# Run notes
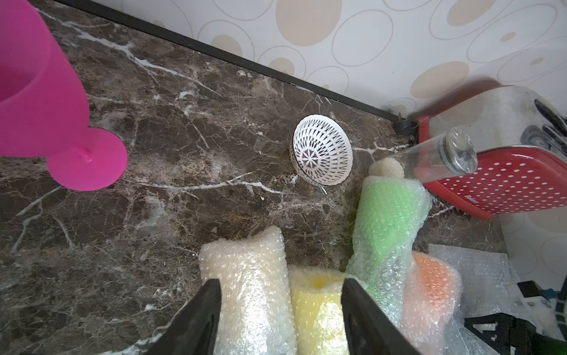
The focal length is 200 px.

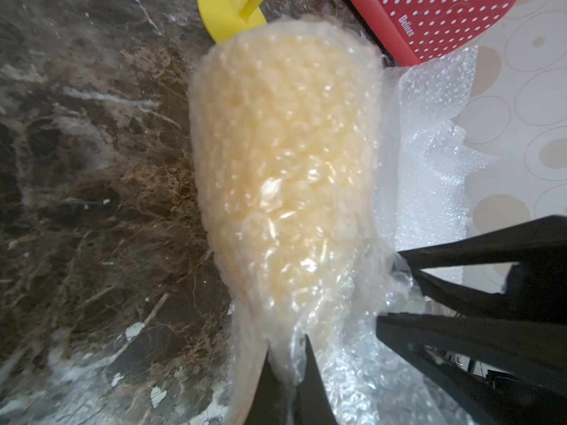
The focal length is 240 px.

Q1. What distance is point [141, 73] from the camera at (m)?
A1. 0.157 meters.

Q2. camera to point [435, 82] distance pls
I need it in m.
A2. 0.249 meters.

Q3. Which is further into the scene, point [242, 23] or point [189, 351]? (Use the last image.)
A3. Point [242, 23].

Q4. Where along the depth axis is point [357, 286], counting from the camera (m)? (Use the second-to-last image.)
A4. 0.086 meters.

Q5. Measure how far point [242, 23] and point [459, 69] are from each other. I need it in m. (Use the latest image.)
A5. 0.218 meters.

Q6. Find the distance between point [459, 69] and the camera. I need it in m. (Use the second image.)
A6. 0.238 meters.

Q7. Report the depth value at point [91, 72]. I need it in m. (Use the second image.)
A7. 0.139 meters.

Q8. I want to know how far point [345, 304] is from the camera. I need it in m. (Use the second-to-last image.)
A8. 0.093 meters.

